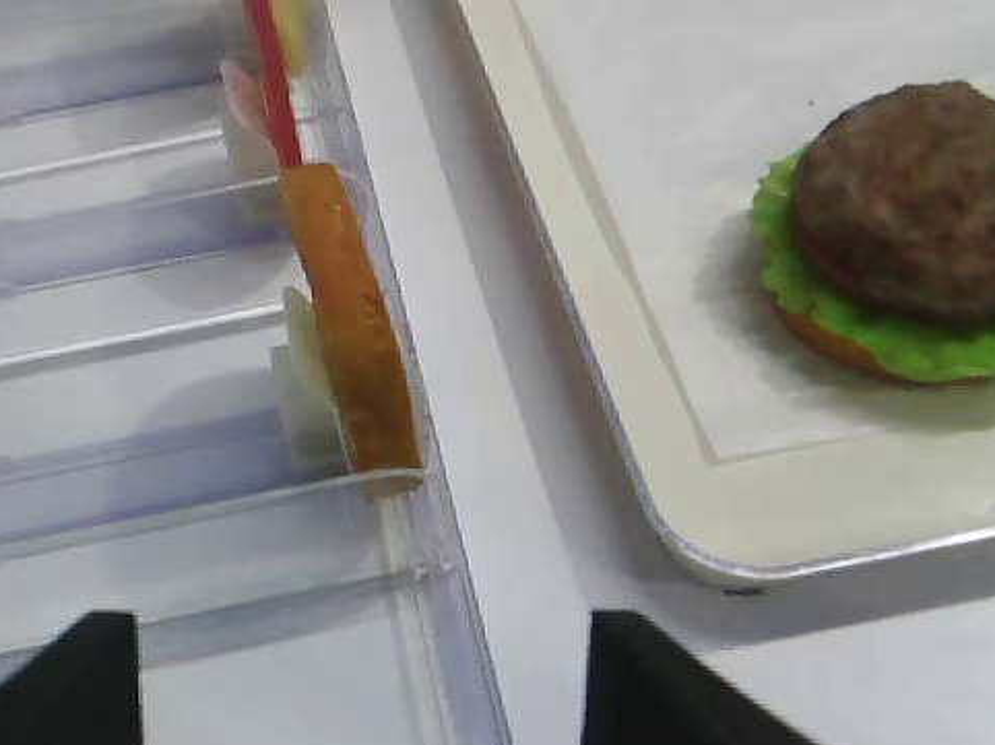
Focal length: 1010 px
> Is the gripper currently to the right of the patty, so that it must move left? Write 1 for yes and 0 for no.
0
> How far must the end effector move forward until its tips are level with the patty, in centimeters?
22.3 centimetres.
